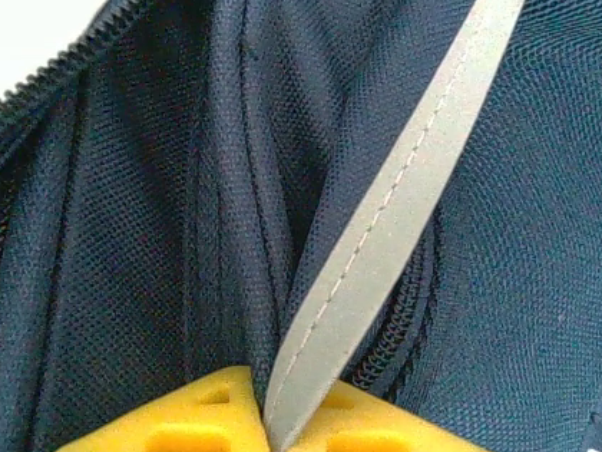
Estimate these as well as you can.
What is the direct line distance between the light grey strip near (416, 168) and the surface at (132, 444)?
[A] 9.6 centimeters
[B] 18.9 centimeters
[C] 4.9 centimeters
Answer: [C] 4.9 centimeters
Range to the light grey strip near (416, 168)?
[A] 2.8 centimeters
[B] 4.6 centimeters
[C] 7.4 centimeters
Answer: [C] 7.4 centimeters
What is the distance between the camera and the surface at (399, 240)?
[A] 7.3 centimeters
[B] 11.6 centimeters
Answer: [A] 7.3 centimeters
